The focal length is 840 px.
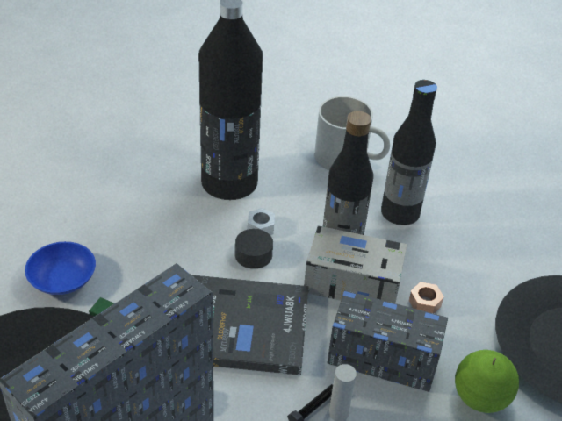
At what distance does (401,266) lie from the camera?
111.5 centimetres

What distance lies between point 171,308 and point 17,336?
1.235 feet

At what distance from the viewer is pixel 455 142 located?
55.52 inches

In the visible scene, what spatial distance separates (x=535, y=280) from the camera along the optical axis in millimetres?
1169

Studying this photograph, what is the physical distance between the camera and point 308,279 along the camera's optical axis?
3.718 feet

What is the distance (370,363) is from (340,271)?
131 millimetres

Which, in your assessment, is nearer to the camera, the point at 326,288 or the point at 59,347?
the point at 59,347

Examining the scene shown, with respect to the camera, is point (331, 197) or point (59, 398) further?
point (331, 197)

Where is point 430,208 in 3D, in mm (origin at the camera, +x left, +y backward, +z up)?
(-229, -1290, 3)

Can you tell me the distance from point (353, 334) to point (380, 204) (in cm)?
32.3

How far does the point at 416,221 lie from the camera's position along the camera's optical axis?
1.267 metres

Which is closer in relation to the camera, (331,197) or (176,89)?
(331,197)

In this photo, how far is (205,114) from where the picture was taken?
3.904 ft

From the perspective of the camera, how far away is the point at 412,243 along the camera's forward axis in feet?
4.047

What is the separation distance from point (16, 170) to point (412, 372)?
0.684 m

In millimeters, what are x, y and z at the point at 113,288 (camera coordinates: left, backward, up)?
(226, -1143, -106)

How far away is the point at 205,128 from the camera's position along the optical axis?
120.8 centimetres

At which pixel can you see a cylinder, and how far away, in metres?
[254,248], 1.174 metres
